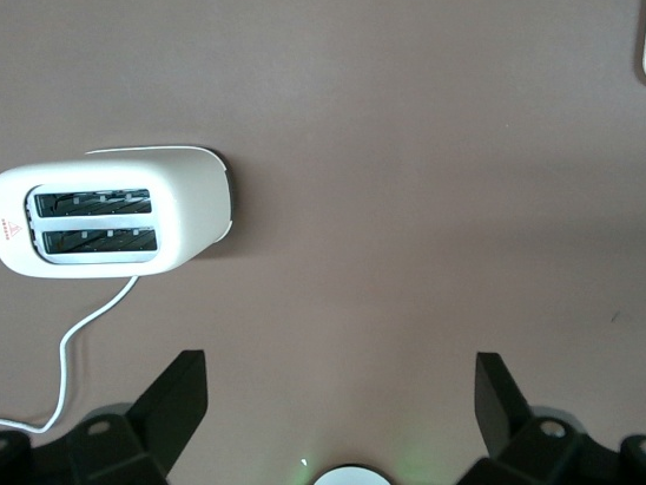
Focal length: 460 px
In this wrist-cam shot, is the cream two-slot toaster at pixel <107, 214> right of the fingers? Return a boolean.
false
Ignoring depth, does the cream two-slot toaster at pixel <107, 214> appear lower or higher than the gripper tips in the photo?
Higher.
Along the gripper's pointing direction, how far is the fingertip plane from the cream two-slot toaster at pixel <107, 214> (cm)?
34.6cm forward.
